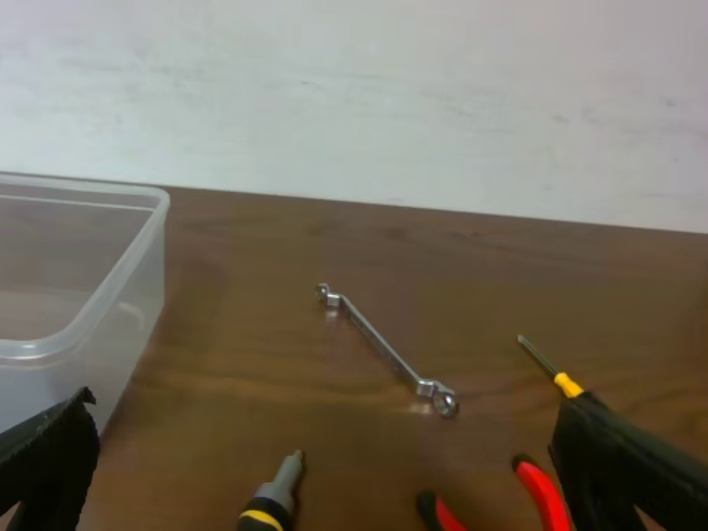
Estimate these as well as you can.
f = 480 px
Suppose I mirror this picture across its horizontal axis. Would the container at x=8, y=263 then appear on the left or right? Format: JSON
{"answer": "left"}

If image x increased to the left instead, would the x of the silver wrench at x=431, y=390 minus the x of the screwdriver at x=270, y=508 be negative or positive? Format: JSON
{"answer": "negative"}

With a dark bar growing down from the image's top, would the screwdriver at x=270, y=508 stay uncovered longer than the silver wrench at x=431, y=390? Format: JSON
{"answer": "yes"}

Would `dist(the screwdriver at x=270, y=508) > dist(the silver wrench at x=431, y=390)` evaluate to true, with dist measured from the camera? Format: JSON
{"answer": "no"}

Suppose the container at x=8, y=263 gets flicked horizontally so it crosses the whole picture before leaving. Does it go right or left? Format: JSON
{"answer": "right"}

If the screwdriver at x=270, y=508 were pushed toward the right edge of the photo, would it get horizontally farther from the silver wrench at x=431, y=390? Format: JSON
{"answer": "no"}

